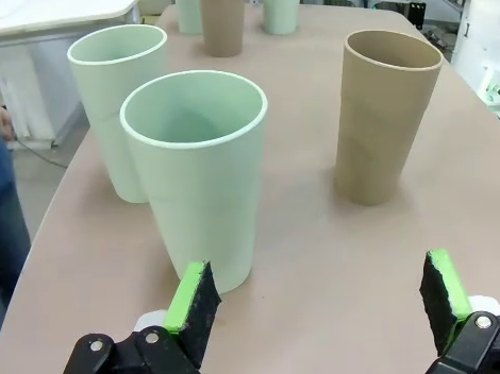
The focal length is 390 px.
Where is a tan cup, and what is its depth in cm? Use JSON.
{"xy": [390, 68], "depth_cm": 27.8}
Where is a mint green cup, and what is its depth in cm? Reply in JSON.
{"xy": [192, 122], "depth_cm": 27.1}
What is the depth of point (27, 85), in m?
1.810
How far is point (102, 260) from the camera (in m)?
0.316
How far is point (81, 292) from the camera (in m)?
0.286
